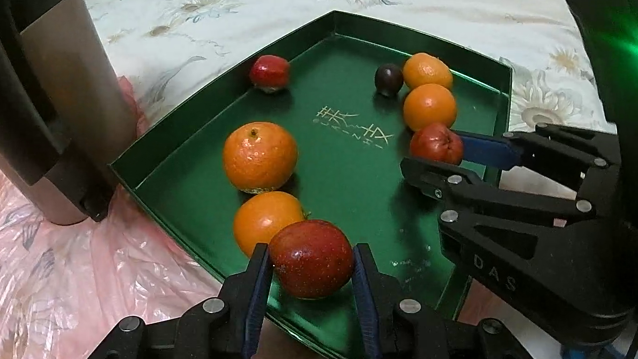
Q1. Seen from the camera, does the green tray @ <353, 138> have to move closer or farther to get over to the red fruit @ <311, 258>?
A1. closer

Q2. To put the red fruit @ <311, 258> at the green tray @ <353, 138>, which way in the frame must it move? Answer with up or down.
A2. up

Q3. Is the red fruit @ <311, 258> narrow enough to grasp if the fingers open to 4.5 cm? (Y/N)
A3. Y

